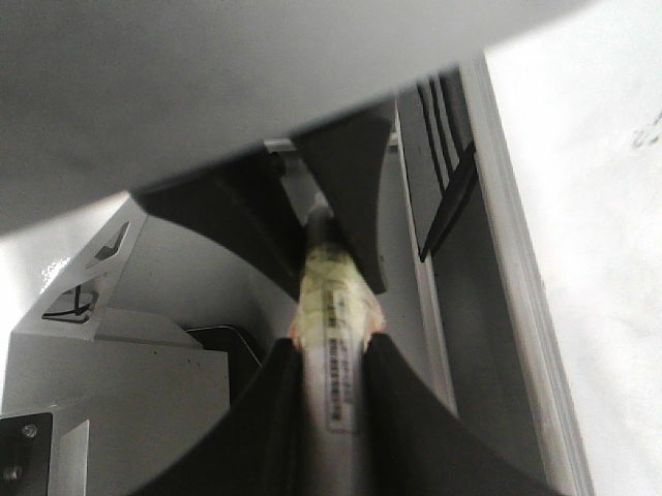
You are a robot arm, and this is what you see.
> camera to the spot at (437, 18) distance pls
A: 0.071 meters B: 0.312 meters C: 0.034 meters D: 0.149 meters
A
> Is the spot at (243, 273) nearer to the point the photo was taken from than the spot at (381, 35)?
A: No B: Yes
A
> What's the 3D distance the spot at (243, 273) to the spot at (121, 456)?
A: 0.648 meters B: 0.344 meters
A
